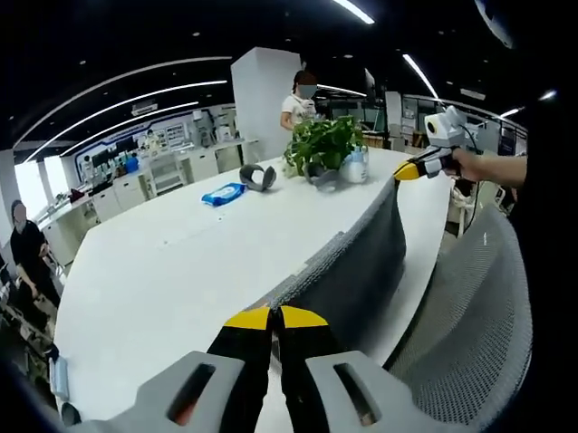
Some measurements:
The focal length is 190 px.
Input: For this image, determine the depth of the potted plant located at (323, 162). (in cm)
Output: 77.8
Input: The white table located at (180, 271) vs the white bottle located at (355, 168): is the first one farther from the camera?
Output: Nope.
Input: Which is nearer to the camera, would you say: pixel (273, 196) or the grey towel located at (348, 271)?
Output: grey towel located at (348, 271)
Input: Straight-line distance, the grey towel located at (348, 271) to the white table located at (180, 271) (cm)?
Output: 38.6
